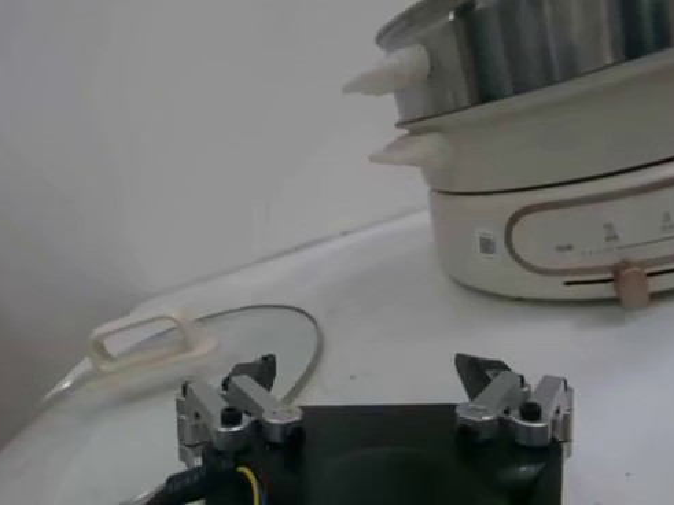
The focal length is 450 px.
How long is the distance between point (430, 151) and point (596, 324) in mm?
159

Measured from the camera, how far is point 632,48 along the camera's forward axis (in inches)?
9.05

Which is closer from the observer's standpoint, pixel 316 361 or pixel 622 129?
pixel 622 129

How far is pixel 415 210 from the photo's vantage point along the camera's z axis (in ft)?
2.31

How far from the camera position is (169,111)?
0.65 metres

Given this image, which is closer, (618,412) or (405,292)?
(618,412)

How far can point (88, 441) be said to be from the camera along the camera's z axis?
1.143 feet

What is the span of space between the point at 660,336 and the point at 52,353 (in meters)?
0.82

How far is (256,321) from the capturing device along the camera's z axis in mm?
477

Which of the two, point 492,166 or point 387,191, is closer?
point 492,166

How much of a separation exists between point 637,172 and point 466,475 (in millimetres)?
212

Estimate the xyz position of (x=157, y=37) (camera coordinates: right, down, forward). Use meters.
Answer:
(-0.249, -0.297, 0.626)

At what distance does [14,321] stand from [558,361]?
0.79 m

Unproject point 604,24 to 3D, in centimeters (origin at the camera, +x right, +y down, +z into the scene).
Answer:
(13.9, -11.8, 23.0)

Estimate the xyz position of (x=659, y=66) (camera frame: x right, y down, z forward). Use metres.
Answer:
(0.166, -0.096, 0.228)

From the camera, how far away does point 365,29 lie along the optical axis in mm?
642

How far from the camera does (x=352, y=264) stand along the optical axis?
1.837ft

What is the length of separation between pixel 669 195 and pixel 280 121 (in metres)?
0.53

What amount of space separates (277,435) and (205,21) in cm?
62.8

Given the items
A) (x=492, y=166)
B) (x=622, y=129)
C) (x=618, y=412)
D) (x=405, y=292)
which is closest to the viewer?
(x=618, y=412)

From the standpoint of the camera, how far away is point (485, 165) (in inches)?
11.87

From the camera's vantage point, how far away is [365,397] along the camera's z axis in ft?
0.95

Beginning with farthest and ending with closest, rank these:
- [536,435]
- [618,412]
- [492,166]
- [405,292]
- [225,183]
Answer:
[225,183]
[405,292]
[492,166]
[618,412]
[536,435]
